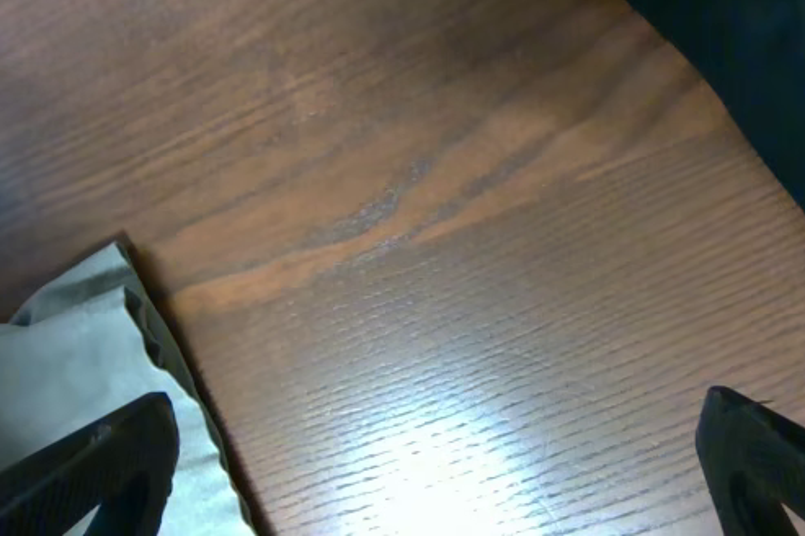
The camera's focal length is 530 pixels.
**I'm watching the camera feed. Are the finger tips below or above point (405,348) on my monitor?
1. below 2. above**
1

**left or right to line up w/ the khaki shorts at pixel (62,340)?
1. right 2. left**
2

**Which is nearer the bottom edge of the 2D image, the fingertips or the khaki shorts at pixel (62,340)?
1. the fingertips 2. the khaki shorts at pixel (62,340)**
1

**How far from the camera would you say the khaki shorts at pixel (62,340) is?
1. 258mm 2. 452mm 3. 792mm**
1

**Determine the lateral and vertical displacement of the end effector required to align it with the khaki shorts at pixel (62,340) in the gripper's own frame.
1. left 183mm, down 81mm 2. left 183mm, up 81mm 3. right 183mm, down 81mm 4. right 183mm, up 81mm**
1

